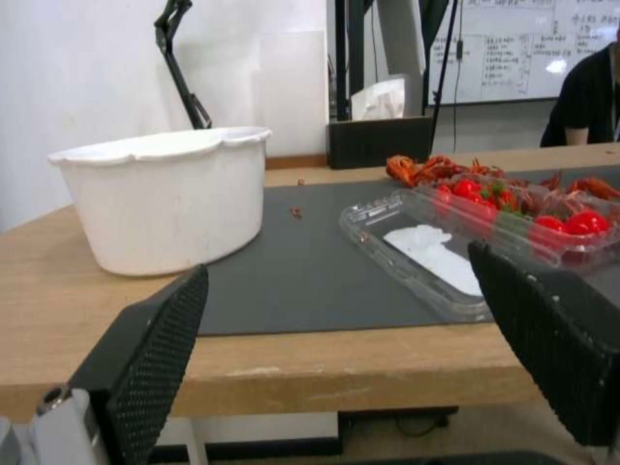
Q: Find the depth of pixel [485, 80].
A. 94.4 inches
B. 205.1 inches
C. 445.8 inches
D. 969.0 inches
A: A
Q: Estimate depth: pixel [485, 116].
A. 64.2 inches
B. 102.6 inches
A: B
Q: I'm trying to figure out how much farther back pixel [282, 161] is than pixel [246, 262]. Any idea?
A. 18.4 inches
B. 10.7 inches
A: A
